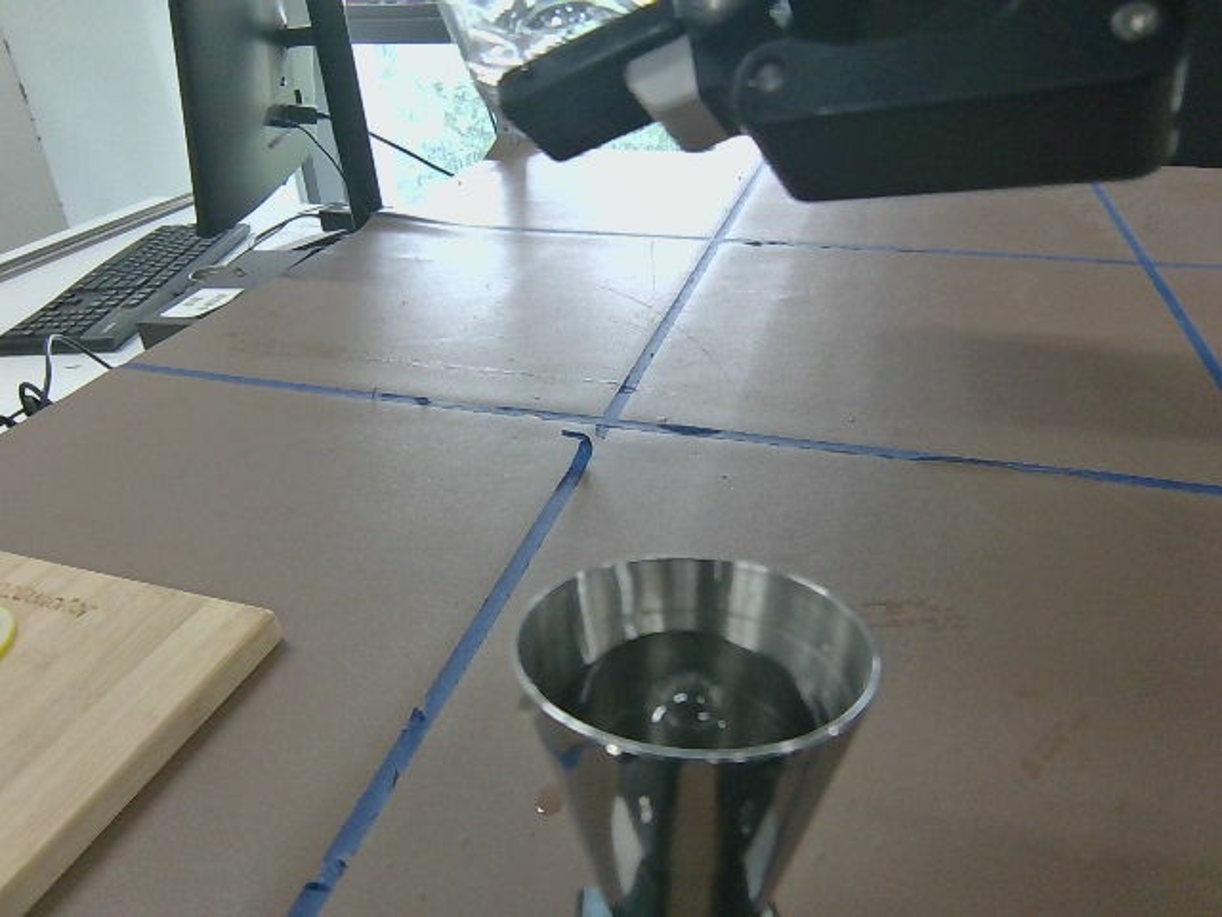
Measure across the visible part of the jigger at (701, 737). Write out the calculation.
True size ≈ 3.6 cm
Opposite edges: (541, 737), (848, 737)
Apparent size = 848 - 541 = 307 px
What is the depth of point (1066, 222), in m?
0.93
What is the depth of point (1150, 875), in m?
0.30
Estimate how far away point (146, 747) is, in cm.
34.4
